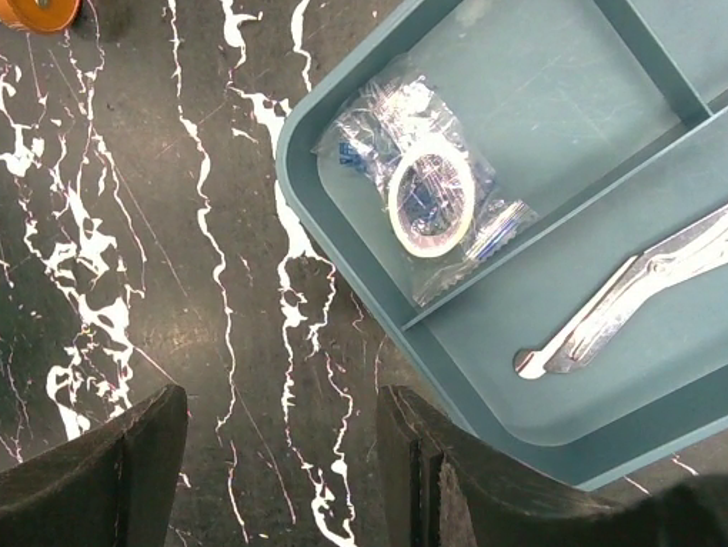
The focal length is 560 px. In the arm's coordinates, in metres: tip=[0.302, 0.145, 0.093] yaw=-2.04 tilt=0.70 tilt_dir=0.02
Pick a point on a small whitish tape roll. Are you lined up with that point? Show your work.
Small whitish tape roll: pixel (434, 146)
Spot straight below the gripper: (359, 323)
Error right in the image ≈ 0.027 m
Error up in the image ≈ 0.065 m
Image right, in the arm's axes = (cos(yaw), sin(yaw)) = (cos(-2.04), sin(-2.04)) = (-0.452, -0.892)
Image up, in the arm's axes = (-sin(yaw), cos(yaw)) = (0.892, -0.452)
Move = error right × image right + error up × image up = 0.027 × (-0.452, -0.892) + 0.065 × (0.892, -0.452) = (0.046, -0.053) m
Goal = tip + move = (0.302, 0.145) + (0.046, -0.053) = (0.348, 0.092) m
Distance to move = √(0.046² + (-0.053)²) = 0.070 m
Lined up (within 0.02 m)? 0.070 ≥ 0.02, so no
